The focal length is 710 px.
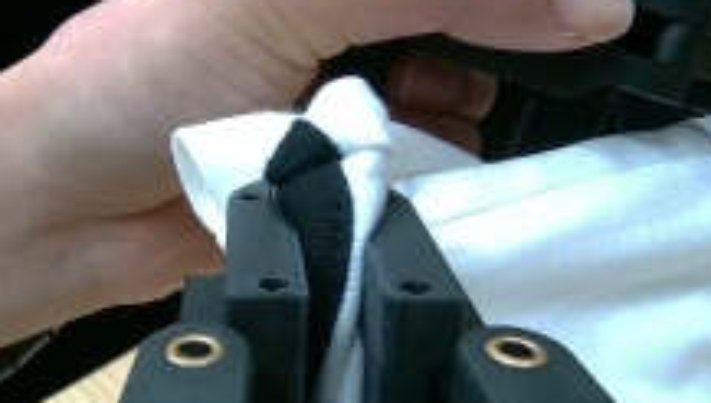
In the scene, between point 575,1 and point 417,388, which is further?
point 575,1

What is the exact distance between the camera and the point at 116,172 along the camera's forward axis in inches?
5.37

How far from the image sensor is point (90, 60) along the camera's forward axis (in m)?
0.131

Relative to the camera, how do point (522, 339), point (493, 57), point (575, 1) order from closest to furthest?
point (522, 339), point (575, 1), point (493, 57)

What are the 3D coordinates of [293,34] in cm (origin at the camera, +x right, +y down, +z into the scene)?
(-1.2, -3.1, 13.1)

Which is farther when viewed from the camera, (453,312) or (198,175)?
(198,175)

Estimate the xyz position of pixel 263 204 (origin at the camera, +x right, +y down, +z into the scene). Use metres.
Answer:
(-0.012, 0.000, 0.094)

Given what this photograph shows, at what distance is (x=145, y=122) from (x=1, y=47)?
96.7 cm

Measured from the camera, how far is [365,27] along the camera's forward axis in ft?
0.433

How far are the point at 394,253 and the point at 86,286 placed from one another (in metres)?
0.093

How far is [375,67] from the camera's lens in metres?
0.168

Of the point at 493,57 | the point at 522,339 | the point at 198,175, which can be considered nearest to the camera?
the point at 522,339

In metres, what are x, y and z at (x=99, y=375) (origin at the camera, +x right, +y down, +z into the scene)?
(-0.181, 0.123, 0.484)

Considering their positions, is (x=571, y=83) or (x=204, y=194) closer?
(x=204, y=194)

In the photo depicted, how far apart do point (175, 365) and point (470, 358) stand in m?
0.029

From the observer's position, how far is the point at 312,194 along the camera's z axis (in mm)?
97

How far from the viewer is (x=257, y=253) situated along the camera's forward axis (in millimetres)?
82

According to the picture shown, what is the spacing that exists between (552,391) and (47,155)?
105 millimetres

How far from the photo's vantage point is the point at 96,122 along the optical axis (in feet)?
0.429

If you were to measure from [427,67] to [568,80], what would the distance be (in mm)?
32

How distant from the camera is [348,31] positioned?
0.132m

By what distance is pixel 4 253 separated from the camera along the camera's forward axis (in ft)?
0.469

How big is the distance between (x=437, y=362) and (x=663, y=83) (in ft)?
0.285
